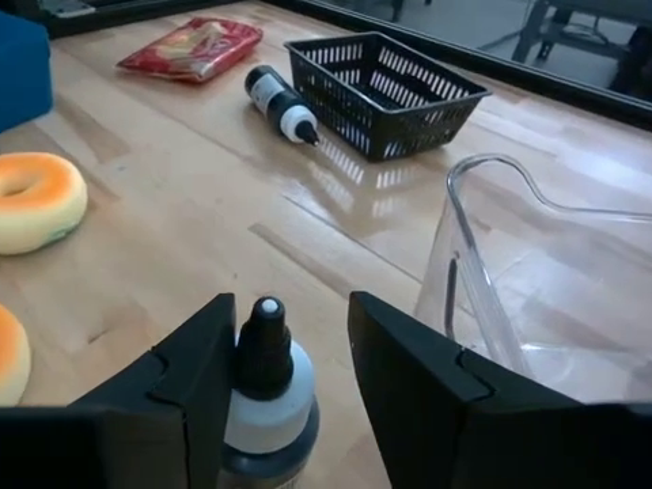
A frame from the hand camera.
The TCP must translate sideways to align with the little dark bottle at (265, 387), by 1 cm to the left.
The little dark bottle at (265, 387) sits 10 cm from the camera.
